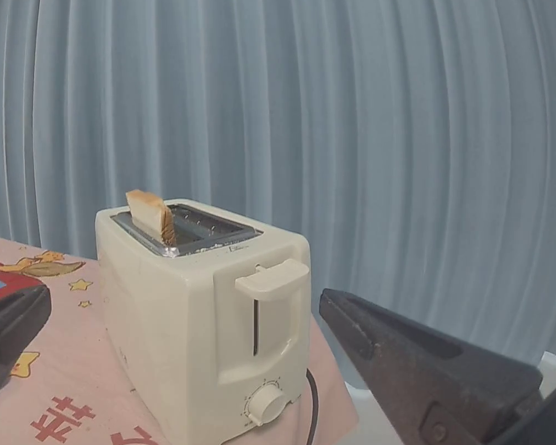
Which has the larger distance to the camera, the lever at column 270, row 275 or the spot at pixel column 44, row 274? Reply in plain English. The spot at pixel column 44, row 274 lies farther out.
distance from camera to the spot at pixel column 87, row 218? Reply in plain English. That's 106 centimeters.
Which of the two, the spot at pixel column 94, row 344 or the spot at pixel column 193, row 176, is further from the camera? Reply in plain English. The spot at pixel column 193, row 176, by depth.
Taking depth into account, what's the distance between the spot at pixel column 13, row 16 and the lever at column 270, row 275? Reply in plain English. Straight line: 173 centimeters.
